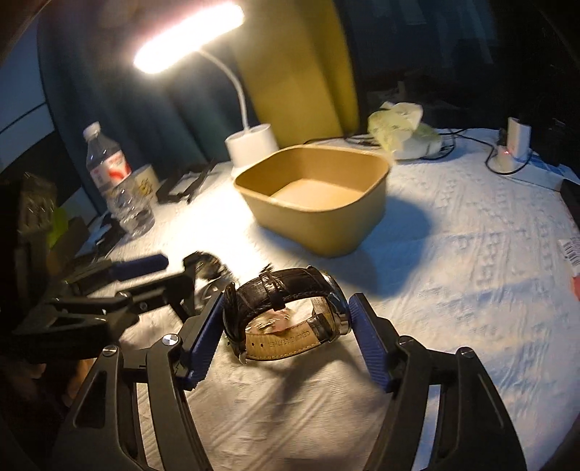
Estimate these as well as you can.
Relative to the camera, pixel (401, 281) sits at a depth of 15.7 cm.
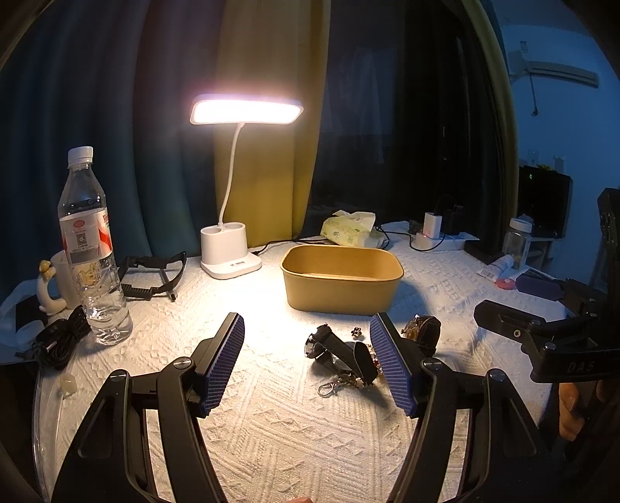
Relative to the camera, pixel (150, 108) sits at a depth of 31.7 cm.
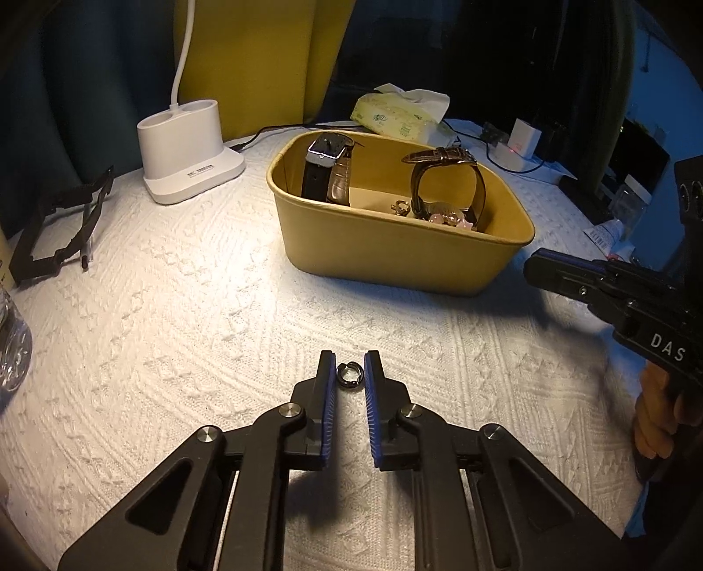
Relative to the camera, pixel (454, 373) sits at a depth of 13.3 cm.
